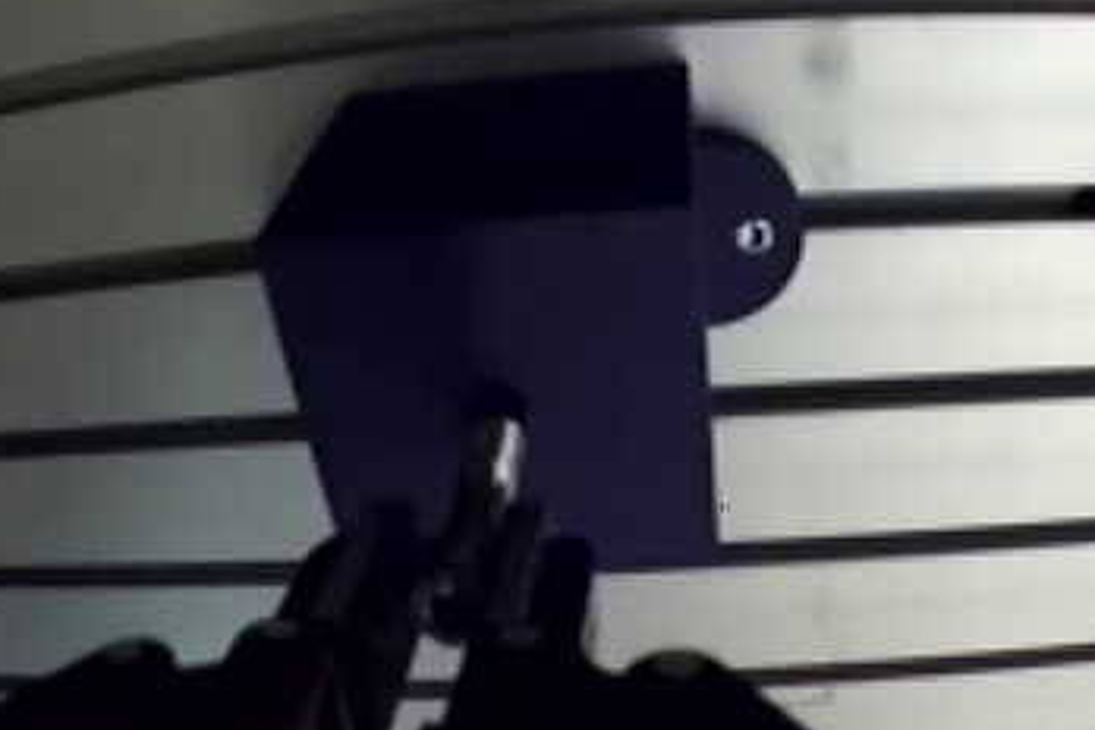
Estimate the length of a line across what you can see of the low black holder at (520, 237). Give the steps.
Physical size ≈ 7.7 cm
Opposite edges: (258, 245), (707, 327)
Size in pixels = sqrt((707 - 258)^2 + (327 - 245)^2) = 456 px
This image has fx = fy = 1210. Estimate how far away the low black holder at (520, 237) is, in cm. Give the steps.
Distance = focal length * physical size / size in pixels = 1210 * 7.7 / 456 = 20.4 cm
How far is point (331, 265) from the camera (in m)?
0.195
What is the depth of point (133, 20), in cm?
23.4
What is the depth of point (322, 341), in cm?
20.2
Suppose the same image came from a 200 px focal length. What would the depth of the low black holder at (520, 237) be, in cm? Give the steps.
Distance = focal length * physical size / size in pixels = 200 * 7.7 / 456 = 3.4 cm
